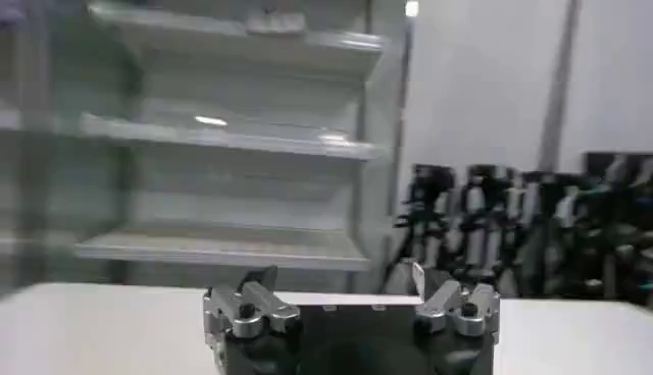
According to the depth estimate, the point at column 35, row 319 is 1.5 feet from the camera.
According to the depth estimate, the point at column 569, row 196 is 4.5 feet from the camera.
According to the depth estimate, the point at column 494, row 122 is 5.8 feet from the camera.
